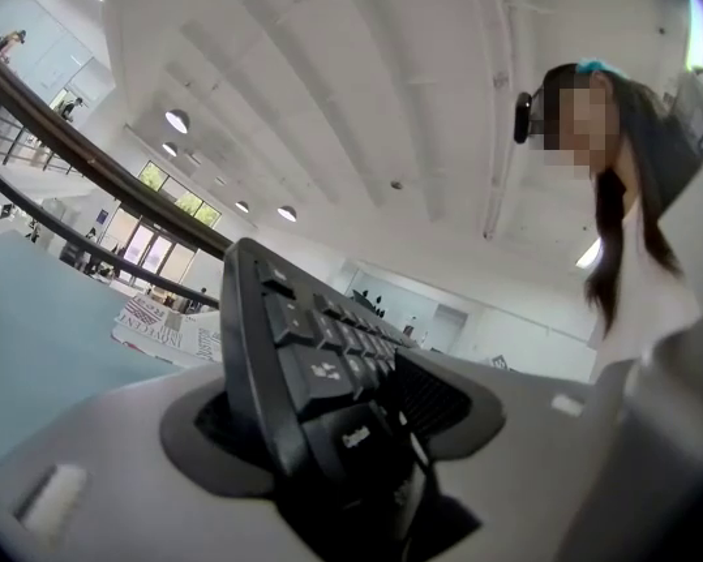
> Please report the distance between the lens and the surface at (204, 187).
about 4.744 m
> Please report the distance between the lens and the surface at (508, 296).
about 3.115 m
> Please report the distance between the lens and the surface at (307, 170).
about 3.894 m
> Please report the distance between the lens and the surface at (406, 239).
about 4.209 m
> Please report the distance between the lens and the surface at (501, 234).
about 3.166 m
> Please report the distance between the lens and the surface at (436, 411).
about 0.088 m
